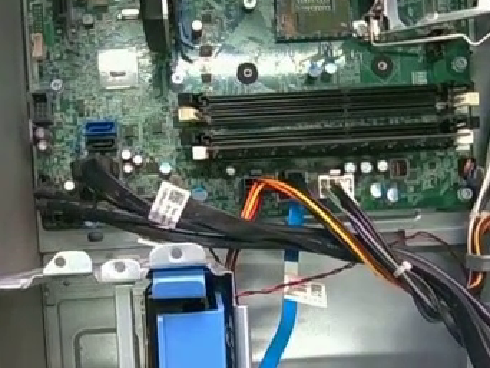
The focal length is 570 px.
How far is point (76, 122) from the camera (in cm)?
31.5
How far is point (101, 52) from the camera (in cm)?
31.4
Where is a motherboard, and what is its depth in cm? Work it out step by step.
Pixel: (202, 55)
Edges: (30, 62), (470, 62)
Span in the image = 470 - 30 = 440 px
Real span ≈ 24.4 cm
Depth = focal length · real span / span in the image = 570 · 24.4 / 440 = 31.6 cm
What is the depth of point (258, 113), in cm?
31.1
